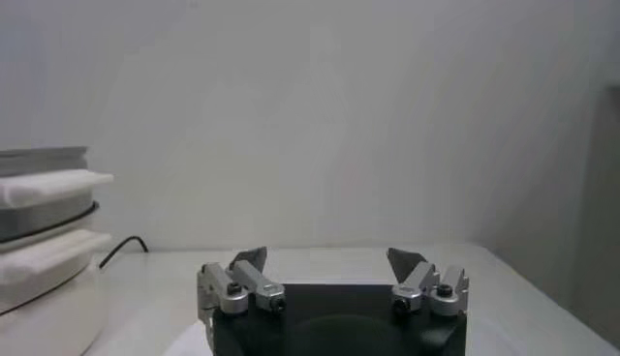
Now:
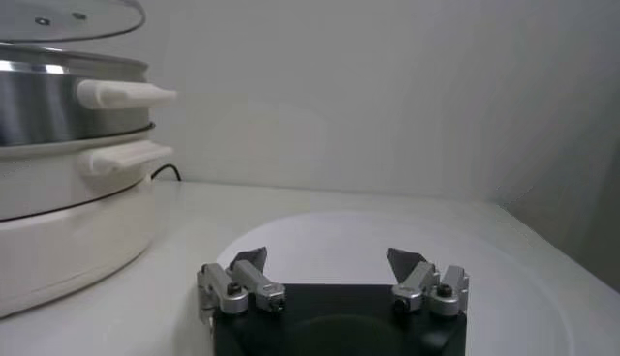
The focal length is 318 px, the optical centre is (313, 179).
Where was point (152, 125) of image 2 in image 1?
[95, 206]
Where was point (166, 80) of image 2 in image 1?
[126, 151]
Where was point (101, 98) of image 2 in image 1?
[10, 198]
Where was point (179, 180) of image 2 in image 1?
[146, 251]
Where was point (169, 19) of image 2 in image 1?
[125, 91]
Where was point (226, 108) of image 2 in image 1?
[188, 173]
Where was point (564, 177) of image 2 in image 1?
[540, 209]
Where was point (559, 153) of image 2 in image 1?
[530, 186]
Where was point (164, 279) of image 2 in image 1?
out of view
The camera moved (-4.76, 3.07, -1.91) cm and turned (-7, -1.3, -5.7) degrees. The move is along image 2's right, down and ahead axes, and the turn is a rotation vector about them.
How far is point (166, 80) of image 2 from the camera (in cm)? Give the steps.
Same point in image 1: (126, 151)
Lens distortion: small
Corrected for the turn = (126, 151) rotated by (7, 1.3, 5.7) degrees = (137, 93)
Disparity in x = 137 − 166 = -29 px
Pixels from centre = 137 − 313 = -176 px
Depth = (focal length × move right − pixels from centre × move ahead) / disparity = (318 × (-4.76) − (-176) × (-1.91)) / (-29) = (-1513.68 − 336.16) / (-29) = -1849.84 / (-29) = 63.8 cm
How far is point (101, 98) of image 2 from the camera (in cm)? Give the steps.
Same point in image 1: (10, 198)
Lens distortion: small
Corrected for the turn = (10, 198) rotated by (7, 1.3, 5.7) degrees = (23, 130)
Disparity in x = 23 − 101 = -78 px
Pixels from centre = 23 − 313 = -290 px
Depth = (focal length × move right − pixels from centre × move ahead) / disparity = (318 × (-4.76) − (-290) × (-1.91)) / (-78) = (-1513.68 − 553.9) / (-78) = -2067.58 / (-78) = 26.5 cm
